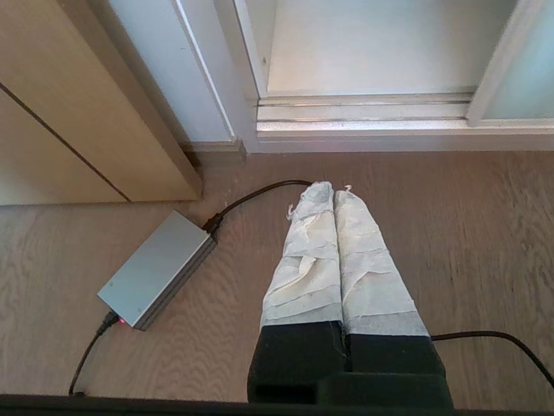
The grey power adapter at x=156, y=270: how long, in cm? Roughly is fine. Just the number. 21
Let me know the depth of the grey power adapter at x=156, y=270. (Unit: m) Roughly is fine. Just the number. 0.69
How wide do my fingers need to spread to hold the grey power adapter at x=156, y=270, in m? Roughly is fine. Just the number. 0.11
